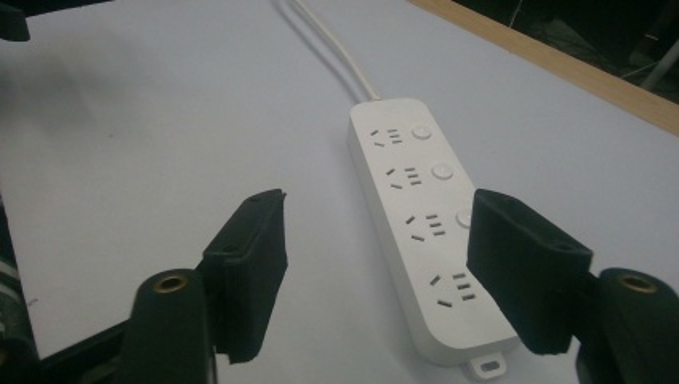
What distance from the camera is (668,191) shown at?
0.931ft

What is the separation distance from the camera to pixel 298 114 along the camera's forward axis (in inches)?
12.96

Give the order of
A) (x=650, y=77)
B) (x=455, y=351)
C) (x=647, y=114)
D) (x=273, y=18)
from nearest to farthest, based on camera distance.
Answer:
(x=455, y=351) < (x=647, y=114) < (x=273, y=18) < (x=650, y=77)

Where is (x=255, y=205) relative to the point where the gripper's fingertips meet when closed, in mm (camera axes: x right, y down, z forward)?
(-30, -3, -22)

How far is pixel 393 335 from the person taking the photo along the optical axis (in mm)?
205

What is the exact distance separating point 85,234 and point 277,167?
0.468 ft

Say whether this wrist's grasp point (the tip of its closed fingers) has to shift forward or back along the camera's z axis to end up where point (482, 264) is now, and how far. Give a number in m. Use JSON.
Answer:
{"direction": "back", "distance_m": 0.017}

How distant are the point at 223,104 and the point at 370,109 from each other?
0.480ft

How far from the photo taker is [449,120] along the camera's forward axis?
13.00 inches

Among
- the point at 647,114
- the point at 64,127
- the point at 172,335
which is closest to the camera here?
the point at 172,335

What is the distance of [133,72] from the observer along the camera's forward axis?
36.3cm

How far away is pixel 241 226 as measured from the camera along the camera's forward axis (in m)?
0.08

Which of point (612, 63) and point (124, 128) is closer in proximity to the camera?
point (124, 128)

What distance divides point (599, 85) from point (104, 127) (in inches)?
20.48

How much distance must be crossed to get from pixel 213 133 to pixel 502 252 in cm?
27.7

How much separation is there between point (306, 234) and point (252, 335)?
175 millimetres

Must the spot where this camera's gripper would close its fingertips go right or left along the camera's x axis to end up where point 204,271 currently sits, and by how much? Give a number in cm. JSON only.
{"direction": "left", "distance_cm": 3.6}

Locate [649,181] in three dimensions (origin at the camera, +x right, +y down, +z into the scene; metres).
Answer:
(0.260, -0.008, 0.290)

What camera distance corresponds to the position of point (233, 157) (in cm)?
29.0

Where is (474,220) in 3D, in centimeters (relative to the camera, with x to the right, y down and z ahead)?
(3.9, 0.8, 10.1)

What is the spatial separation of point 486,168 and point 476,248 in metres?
0.21

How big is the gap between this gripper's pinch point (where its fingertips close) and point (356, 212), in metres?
0.15

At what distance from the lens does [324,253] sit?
9.35 inches

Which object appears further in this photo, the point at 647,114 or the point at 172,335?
the point at 647,114

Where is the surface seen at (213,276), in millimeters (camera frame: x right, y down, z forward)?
(-25, 17, 69)

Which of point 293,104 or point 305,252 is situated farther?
point 293,104

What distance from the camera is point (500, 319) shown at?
0.18m
